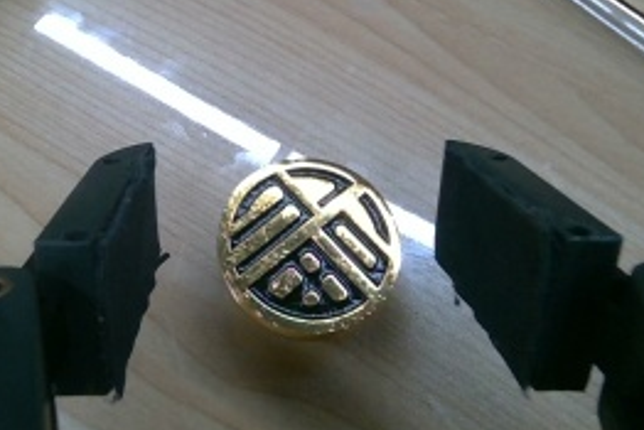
Q: Could a parallel gripper set to 2 cm close around the round gold knob?
A: Nope.
